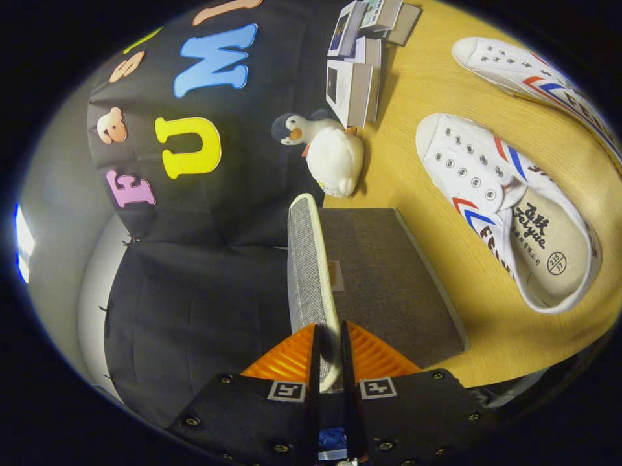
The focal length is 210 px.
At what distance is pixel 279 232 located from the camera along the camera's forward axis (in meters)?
1.113

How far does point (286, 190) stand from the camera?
3.033 ft

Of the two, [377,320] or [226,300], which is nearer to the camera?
[377,320]

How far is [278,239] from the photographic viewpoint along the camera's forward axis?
3.798 ft

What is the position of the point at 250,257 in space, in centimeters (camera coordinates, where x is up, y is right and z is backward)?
(-14.8, -32.2, -108.7)

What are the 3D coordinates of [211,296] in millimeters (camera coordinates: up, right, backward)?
(-337, -475, -885)

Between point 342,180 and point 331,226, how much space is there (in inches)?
9.05

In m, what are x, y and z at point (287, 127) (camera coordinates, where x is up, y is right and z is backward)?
(0.314, -0.065, -0.486)

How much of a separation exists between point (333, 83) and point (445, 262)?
517mm

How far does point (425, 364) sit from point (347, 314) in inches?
3.86

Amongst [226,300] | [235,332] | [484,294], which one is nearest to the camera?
[484,294]

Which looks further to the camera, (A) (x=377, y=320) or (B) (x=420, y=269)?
(B) (x=420, y=269)

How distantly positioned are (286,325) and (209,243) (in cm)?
66.4

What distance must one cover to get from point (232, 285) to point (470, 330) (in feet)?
3.213

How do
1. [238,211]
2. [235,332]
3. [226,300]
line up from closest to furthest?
[235,332] < [226,300] < [238,211]

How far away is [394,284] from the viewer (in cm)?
20.7

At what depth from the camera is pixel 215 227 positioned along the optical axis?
106.6 centimetres

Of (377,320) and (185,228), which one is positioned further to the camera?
(185,228)

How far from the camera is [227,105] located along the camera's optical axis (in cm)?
59.7

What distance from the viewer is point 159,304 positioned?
78.1cm

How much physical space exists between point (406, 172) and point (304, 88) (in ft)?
1.844

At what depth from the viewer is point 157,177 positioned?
793 millimetres

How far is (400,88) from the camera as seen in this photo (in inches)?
10.50
